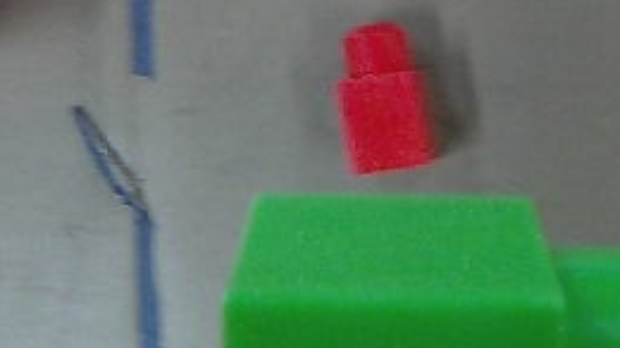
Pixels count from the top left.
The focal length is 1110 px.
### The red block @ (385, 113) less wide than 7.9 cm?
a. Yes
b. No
a

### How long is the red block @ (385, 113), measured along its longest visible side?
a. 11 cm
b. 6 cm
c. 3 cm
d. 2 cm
b

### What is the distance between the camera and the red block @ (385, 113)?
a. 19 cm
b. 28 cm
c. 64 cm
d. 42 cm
d

